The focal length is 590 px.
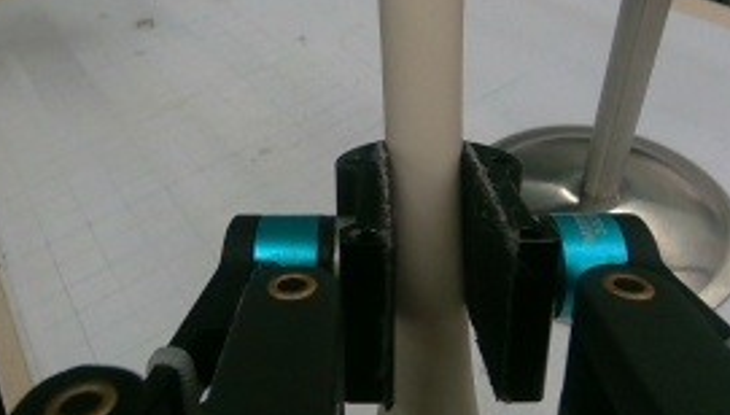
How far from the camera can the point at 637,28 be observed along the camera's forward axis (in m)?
0.229

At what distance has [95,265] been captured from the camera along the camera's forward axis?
1.040ft

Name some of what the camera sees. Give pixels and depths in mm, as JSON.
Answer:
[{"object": "cream shaft", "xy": [421, 92], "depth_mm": 90}]

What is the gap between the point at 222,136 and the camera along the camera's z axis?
390mm

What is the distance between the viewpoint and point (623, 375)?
57 millimetres

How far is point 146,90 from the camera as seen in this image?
1.438ft

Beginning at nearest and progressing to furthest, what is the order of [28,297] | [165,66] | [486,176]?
1. [486,176]
2. [28,297]
3. [165,66]

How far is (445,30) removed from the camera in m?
0.086

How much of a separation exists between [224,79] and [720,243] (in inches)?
13.34

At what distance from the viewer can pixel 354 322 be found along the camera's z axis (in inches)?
3.06

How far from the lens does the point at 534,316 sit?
0.076m

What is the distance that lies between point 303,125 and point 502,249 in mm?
323

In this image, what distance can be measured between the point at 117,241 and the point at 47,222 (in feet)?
0.174

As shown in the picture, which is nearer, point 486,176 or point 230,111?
point 486,176

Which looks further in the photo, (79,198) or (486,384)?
(79,198)

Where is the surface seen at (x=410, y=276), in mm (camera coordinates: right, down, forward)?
(8, 12, 104)

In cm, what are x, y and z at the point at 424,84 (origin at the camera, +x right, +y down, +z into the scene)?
(0.9, -1.9, 8.9)

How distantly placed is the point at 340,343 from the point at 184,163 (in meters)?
0.330
